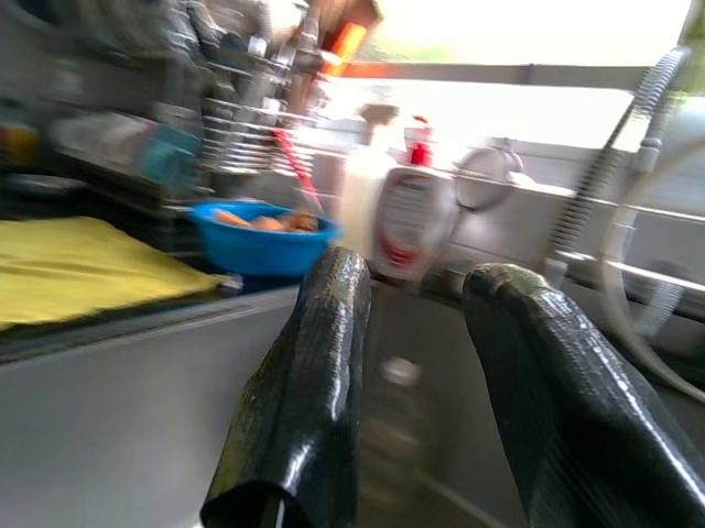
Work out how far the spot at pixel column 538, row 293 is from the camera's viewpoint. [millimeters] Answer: 75 millimeters
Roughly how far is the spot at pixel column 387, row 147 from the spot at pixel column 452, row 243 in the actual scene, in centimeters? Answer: 19.0 centimeters
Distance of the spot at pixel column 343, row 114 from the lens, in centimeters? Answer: 62.1 centimeters
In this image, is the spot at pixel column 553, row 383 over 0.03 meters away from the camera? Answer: Yes
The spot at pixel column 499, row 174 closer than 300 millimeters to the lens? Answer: No
